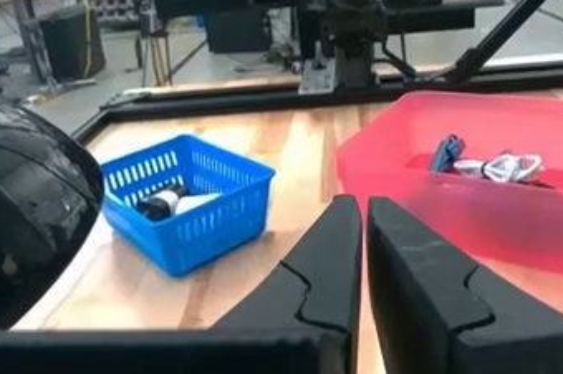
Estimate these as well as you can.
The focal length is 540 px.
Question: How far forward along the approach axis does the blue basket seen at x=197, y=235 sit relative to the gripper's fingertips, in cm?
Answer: Something like 30 centimetres.

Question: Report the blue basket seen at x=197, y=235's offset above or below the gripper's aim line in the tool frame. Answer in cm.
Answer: You'd move 19 centimetres down.

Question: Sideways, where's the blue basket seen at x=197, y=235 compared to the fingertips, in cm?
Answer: Looks like 11 centimetres left.

